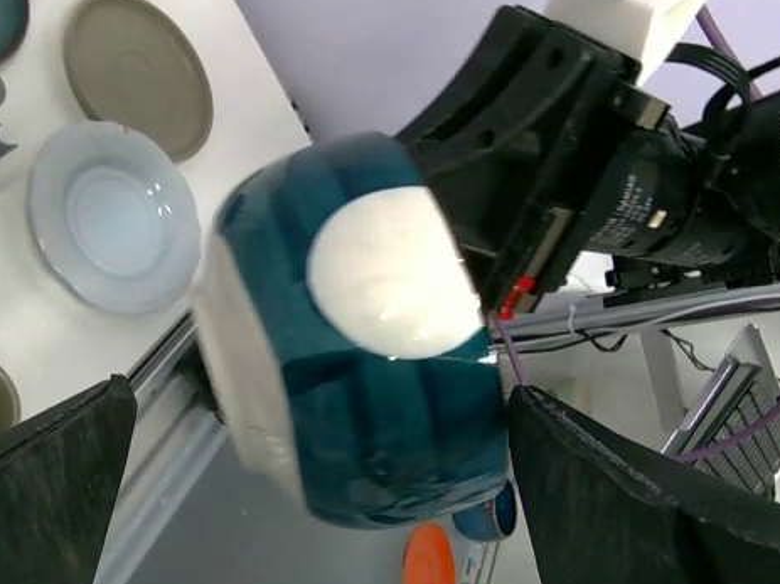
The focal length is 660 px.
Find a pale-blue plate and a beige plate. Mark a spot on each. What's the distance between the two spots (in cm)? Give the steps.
Pale-blue plate: at (113, 217), depth: about 50.5 cm
Beige plate: at (137, 73), depth: about 55.0 cm
Difference in the image plane: about 12.8 cm
Depth difference = 55.0 - 50.5 = 4.5 cm
Total distance = sqrt(difference in the image plane^2 + depth difference^2) = sqrt(12.8^2 + 4.5^2) = 13.6 cm
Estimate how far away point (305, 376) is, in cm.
13.8
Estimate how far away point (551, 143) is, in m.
0.216
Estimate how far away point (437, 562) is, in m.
0.768
